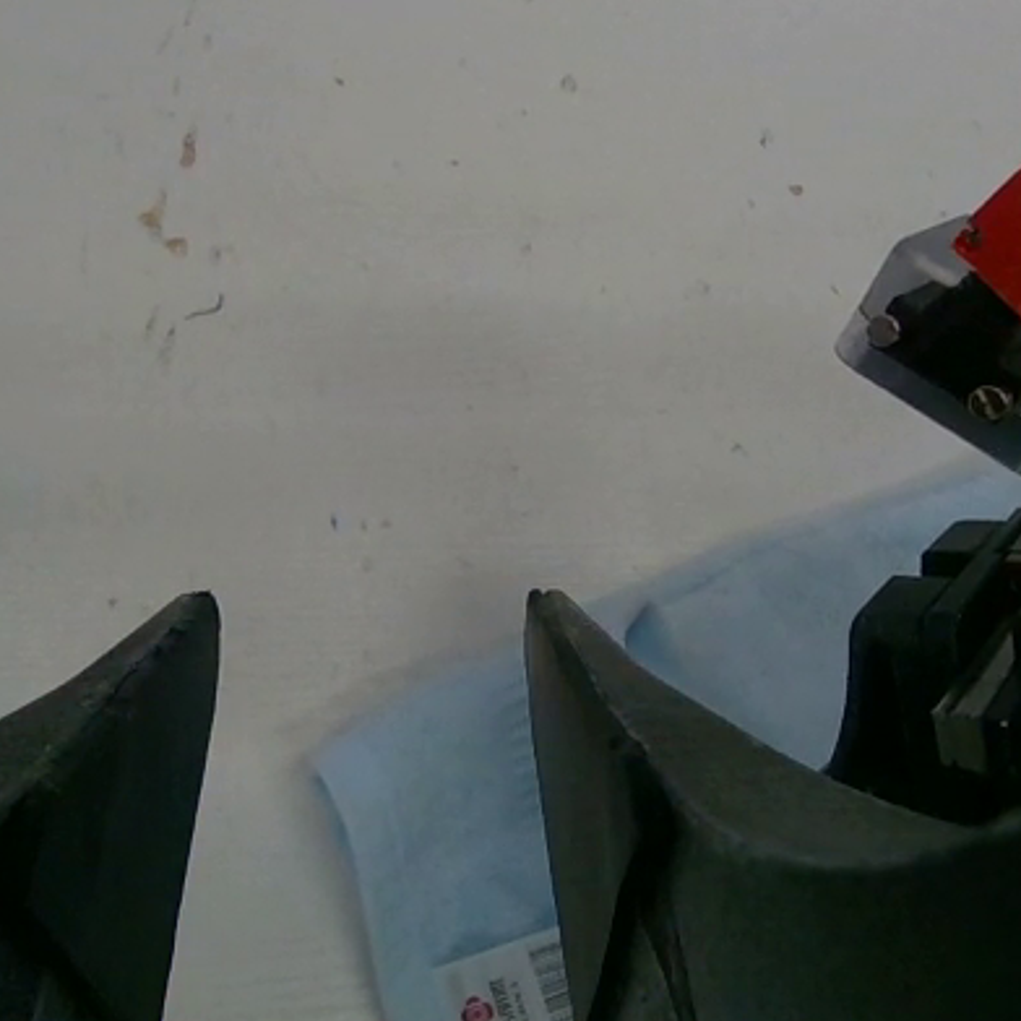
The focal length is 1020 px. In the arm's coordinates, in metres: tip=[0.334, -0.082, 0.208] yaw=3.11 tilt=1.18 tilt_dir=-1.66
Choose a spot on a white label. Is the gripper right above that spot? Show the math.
White label: at (503, 996)
Spot straight below the gripper: (299, 707)
Error right in the picture: about 0.067 m
Error up in the picture: about -0.086 m
Picture right, in the arm's axes = (cos(yaw), sin(yaw)) = (cos(3.11), sin(3.11)) = (-1.000, 0.032)
Picture up, in the arm's axes = (-sin(yaw), cos(yaw)) = (-0.032, -1.000)
Move = error right * picture right + error up * picture up = 0.067 * (-1.000, 0.032) + (-0.086) * (-0.032, -1.000) = (-0.064, 0.088) m
Target = tip + move = (0.334, -0.082) + (-0.064, 0.088) = (0.270, 0.006) m
Length of the move = sqrt((-0.064)^2 + 0.088^2) = 0.109 m
Lined up (within 0.02 m)? 0.109 >= 0.02, so no
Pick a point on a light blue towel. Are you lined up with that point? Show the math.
Light blue towel: at (428, 780)
Spot straight below the gripper: (299, 707)
Error right in the picture: about 0.043 m
Error up in the picture: about -0.023 m
Picture right, in the arm's axes = (cos(yaw), sin(yaw)) = (cos(3.11), sin(3.11)) = (-1.000, 0.032)
Picture up, in the arm's axes = (-sin(yaw), cos(yaw)) = (-0.032, -1.000)
Move = error right * picture right + error up * picture up = 0.043 * (-1.000, 0.032) + (-0.023) * (-0.032, -1.000) = (-0.042, 0.024) m
Target = tip + move = (0.334, -0.082) + (-0.042, 0.024) = (0.292, -0.058) m
Length of the move = sqrt((-0.042)^2 + 0.024^2) = 0.048 m
Lined up (within 0.02 m)? 0.048 >= 0.02, so no
